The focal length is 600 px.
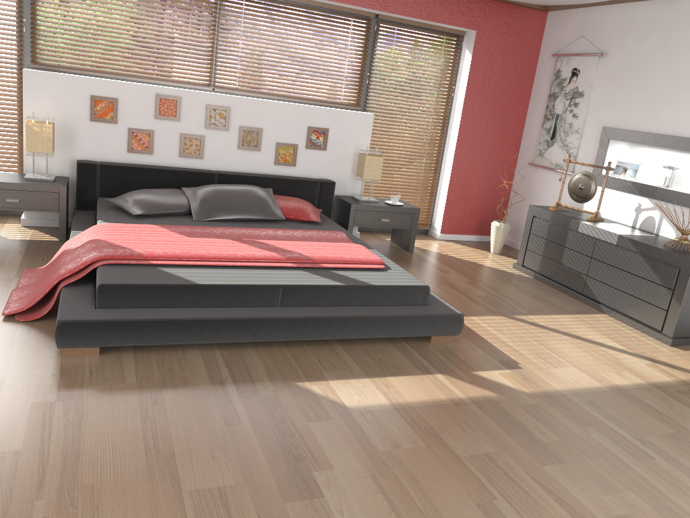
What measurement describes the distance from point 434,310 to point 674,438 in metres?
1.36

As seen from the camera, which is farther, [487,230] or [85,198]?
[487,230]

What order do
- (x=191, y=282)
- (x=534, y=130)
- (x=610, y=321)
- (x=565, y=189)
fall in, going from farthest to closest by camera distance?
(x=534, y=130) → (x=565, y=189) → (x=610, y=321) → (x=191, y=282)

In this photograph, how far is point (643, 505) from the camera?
2253 millimetres

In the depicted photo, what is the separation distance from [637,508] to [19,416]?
2.35 meters

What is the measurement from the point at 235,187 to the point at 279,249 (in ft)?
3.69

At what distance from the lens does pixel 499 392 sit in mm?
3013

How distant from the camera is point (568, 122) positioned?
573cm

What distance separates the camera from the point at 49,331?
2999 mm

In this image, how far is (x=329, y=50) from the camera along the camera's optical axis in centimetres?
552

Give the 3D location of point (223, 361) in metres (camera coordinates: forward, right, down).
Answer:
(2.94, -0.60, 0.50)

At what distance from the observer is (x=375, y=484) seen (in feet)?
7.08

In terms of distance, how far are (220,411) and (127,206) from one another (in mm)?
2296

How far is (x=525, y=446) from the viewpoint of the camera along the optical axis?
2552 mm

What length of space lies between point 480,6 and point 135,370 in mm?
4787

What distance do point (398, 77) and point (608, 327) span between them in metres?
3.08

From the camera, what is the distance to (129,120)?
190 inches

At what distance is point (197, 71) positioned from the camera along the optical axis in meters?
5.14

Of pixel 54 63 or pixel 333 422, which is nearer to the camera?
pixel 333 422

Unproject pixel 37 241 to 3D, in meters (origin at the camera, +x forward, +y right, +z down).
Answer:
(4.40, -2.26, -0.13)

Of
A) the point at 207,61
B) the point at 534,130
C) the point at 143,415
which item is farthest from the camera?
the point at 534,130

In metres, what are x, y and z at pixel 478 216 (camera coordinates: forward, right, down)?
(6.46, 1.45, -0.46)
